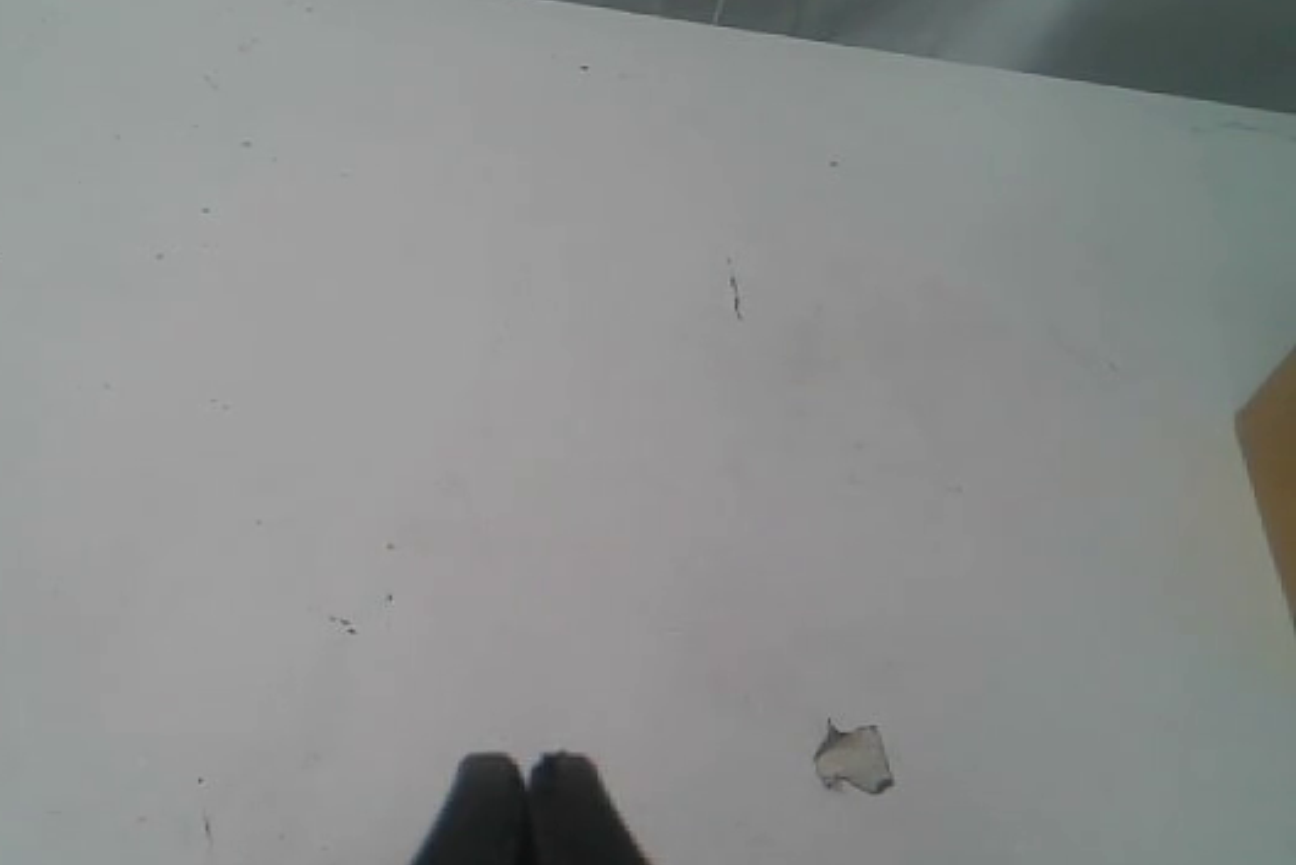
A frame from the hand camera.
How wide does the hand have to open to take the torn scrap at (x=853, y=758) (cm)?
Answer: 1.9
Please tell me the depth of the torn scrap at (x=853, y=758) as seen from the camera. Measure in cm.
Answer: 30.6
